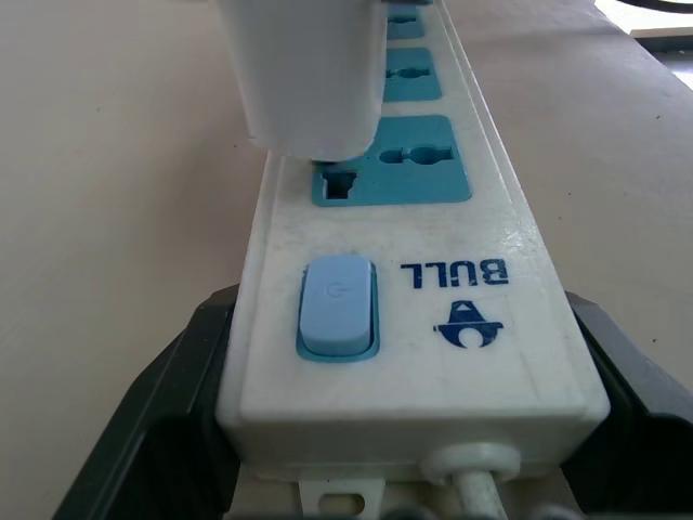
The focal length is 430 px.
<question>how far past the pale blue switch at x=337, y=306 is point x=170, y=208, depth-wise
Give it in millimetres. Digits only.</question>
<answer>72</answer>
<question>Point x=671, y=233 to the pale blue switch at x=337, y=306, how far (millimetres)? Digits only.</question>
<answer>118</answer>
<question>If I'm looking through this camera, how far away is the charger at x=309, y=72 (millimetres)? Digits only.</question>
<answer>66</answer>
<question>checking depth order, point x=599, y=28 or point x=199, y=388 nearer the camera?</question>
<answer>point x=199, y=388</answer>
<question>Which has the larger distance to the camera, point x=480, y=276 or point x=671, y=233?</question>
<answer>point x=671, y=233</answer>
